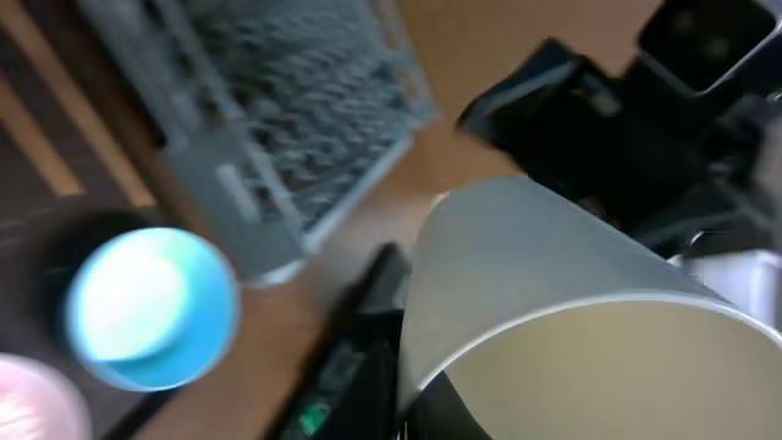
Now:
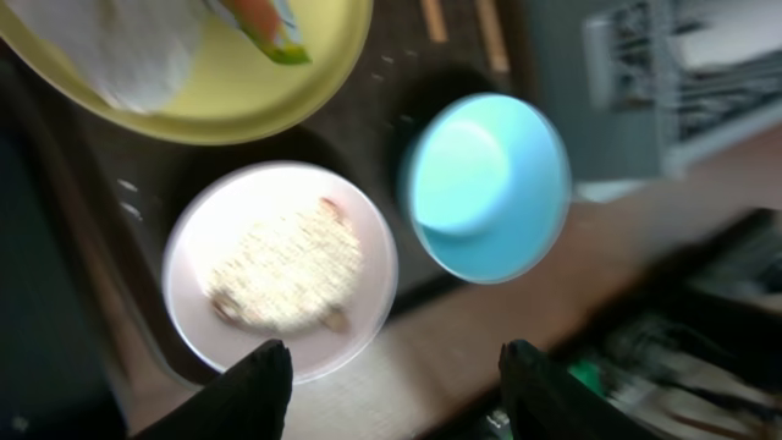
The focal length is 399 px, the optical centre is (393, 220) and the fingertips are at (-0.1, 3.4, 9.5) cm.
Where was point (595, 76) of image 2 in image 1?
[240, 203]
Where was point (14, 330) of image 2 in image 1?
out of view
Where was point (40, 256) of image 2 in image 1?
out of view
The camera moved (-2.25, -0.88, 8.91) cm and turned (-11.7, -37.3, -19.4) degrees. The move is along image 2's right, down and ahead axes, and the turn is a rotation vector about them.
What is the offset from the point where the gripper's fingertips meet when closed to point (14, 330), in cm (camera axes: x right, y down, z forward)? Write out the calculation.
In image 1: out of view, so can't triangulate
Estimated depth ≈ 20.0 cm
Right of the camera ≈ -19.3 cm
Down from the camera ≈ 5.6 cm
Offset = (right, down, depth) − fingertips = (-19.3, 5.6, 20.0) − (-0.1, 3.4, 9.5) = (-19.2, 2.2, 10.5) cm
Would the fingertips close on that exact spot? no
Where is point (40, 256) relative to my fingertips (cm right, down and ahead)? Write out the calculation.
In image 1: out of view, so can't triangulate
Estimated depth ≈ 20.0 cm
Right of the camera ≈ -18.0 cm
Down from the camera ≈ 1.8 cm
Offset = (right, down, depth) − fingertips = (-18.0, 1.8, 20.0) − (-0.1, 3.4, 9.5) = (-17.9, -1.6, 10.5) cm
Would the fingertips close on that exact spot? no
